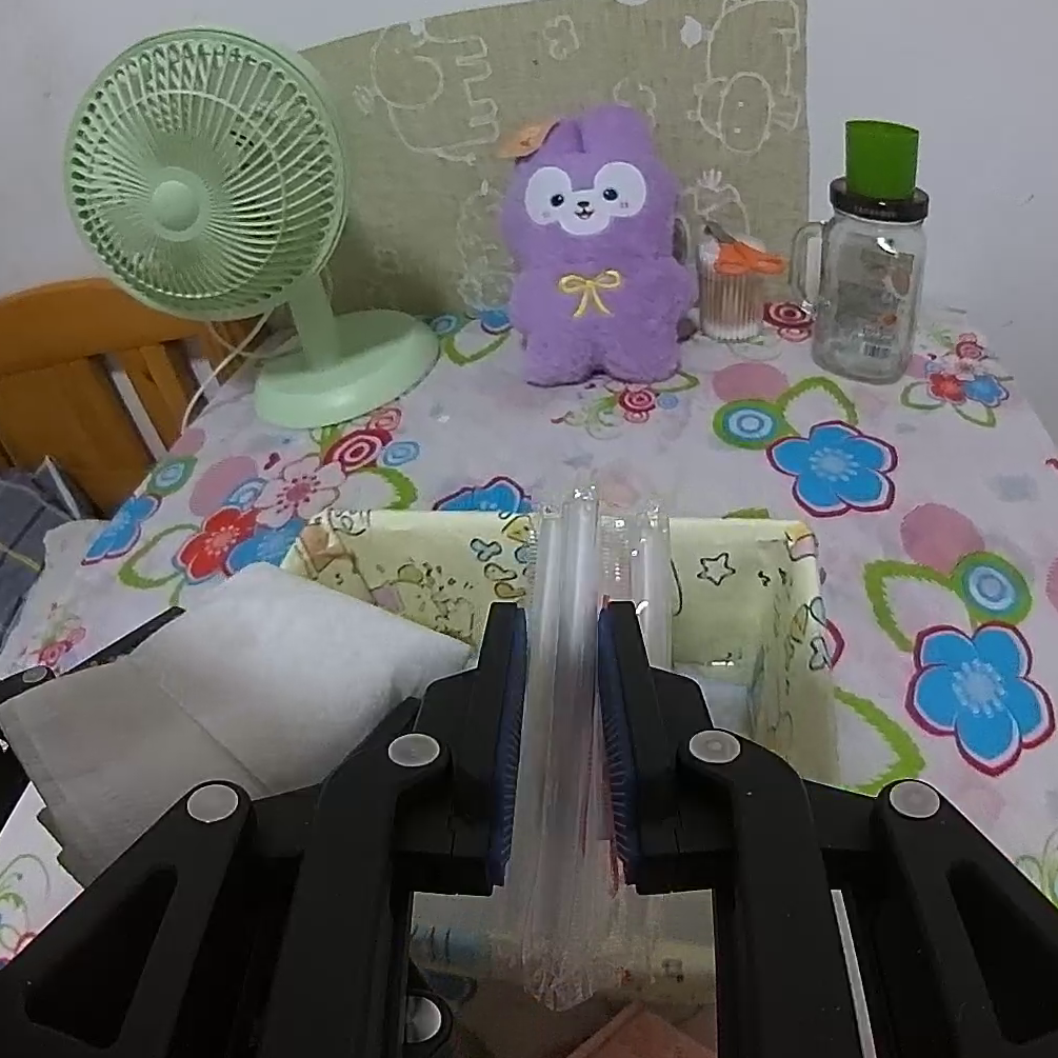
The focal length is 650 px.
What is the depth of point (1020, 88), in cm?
38.7
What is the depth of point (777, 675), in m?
0.204
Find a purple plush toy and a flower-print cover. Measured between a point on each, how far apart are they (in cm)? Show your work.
Purple plush toy: at (601, 297), depth ~ 44.6 cm
Flower-print cover: at (981, 639), depth ~ 26.4 cm
Difference in the image plane ~ 27.1 cm
Depth difference = 44.6 - 26.4 = 18.2 cm
Distance = sqrt(difference in the image plane**2 + depth difference**2) = sqrt(27.1**2 + 18.2**2) = 32.6 cm
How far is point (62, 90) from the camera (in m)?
0.480
